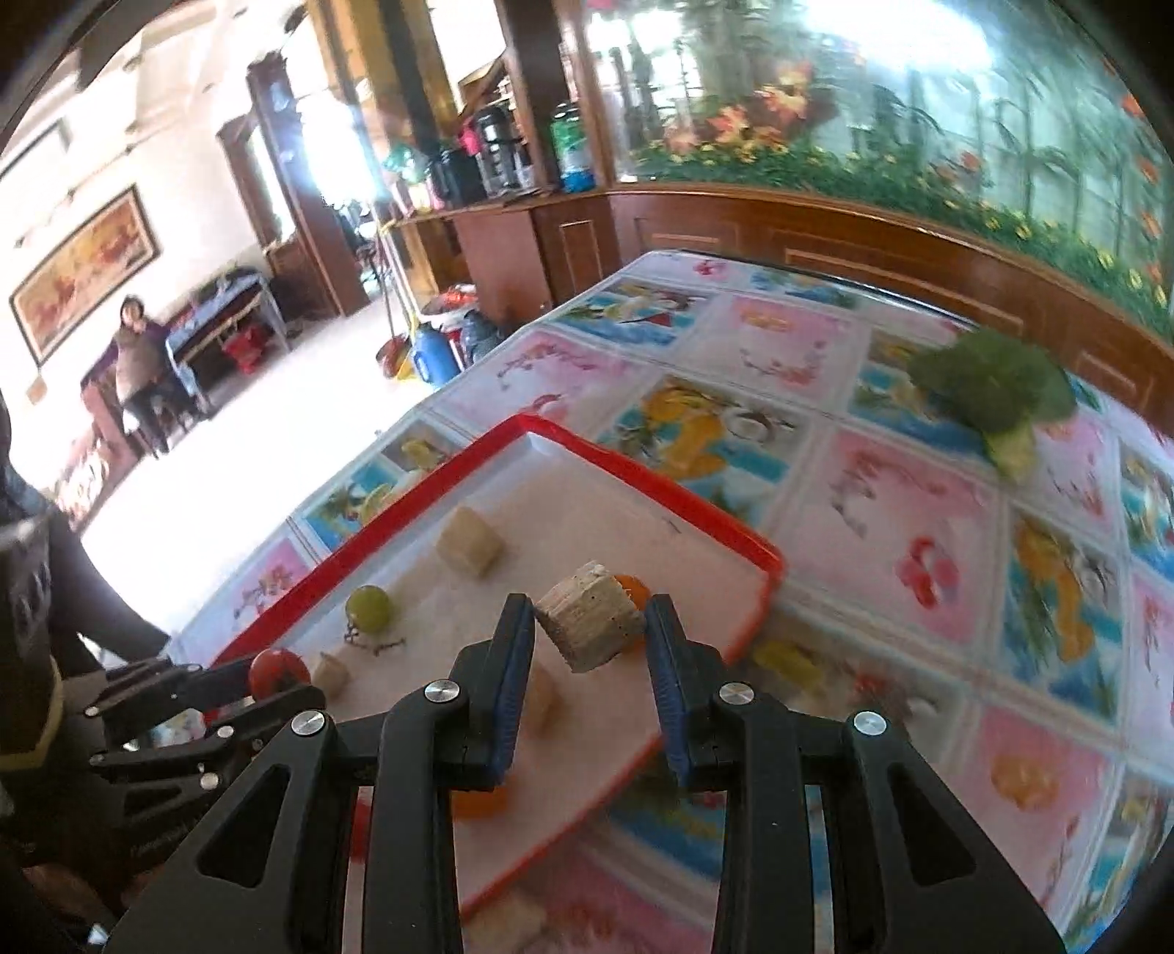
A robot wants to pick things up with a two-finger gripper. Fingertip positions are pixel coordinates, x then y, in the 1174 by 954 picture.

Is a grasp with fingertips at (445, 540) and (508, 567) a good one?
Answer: Yes

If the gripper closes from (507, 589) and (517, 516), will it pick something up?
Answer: No

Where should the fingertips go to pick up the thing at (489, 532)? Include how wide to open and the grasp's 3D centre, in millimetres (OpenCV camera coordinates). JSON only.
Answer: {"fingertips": [[447, 585], [497, 522]], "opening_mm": 48, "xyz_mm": [-62, 35, 247]}

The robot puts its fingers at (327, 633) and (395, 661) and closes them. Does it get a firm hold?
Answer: No

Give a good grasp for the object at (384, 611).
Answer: [[348, 646], [401, 585]]

